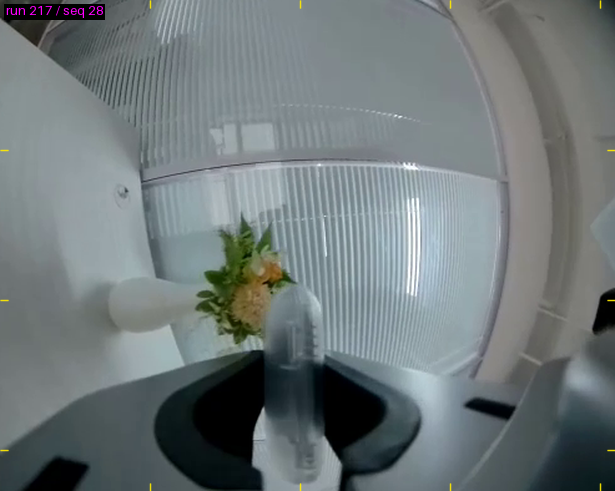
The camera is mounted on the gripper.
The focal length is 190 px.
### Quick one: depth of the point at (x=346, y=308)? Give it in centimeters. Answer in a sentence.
The z-distance from the camera to the point at (x=346, y=308) is 59.2 centimetres.

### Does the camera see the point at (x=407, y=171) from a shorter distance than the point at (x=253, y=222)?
No.

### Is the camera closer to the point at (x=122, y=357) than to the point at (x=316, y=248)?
Yes.

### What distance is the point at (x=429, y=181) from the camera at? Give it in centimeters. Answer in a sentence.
From the viewpoint of this photo, the point at (x=429, y=181) is 64.2 centimetres away.

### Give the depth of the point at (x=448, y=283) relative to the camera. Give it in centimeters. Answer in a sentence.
In camera coordinates, the point at (x=448, y=283) has a depth of 77.2 centimetres.

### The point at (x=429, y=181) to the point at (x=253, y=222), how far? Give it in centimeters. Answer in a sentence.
distance from the point at (x=429, y=181) to the point at (x=253, y=222) is roughly 64.7 centimetres

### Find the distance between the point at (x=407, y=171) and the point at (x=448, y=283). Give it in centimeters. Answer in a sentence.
The Euclidean distance from the point at (x=407, y=171) to the point at (x=448, y=283) measures 55.1 centimetres.

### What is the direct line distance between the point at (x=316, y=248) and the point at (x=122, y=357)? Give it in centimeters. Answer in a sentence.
In the real scene, the point at (x=316, y=248) and the point at (x=122, y=357) are separated by 53.8 centimetres, point to point.

